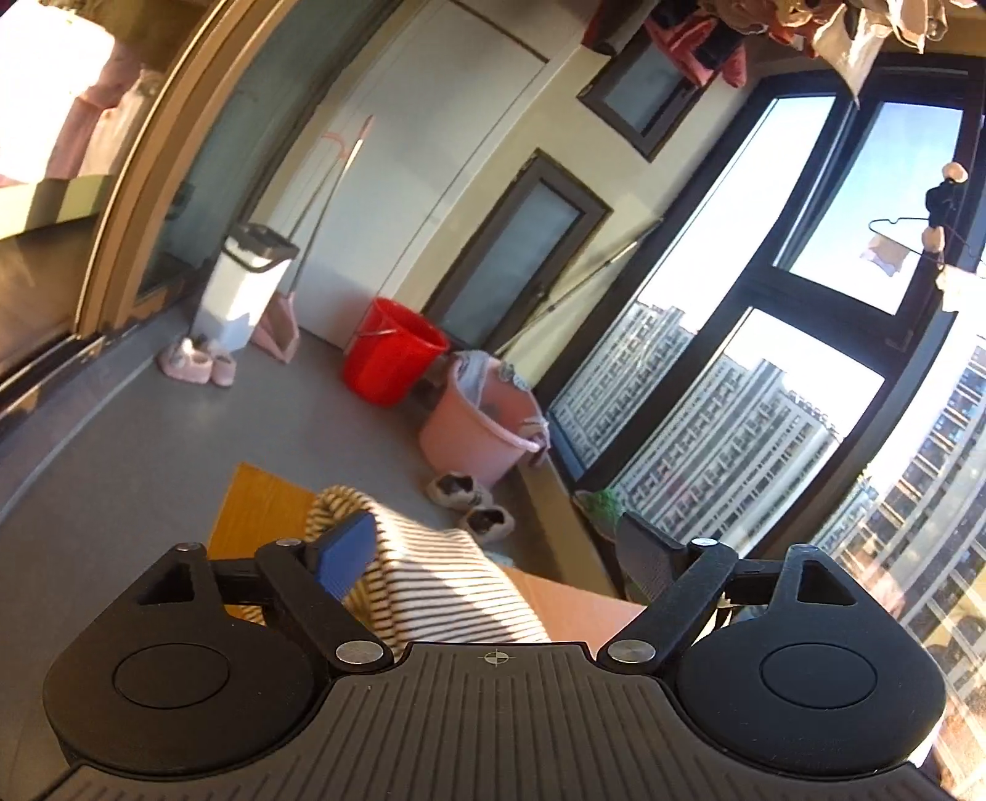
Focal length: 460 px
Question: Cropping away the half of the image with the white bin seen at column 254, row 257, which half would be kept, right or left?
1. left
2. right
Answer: 2

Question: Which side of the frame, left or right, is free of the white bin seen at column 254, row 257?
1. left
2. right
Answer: 2

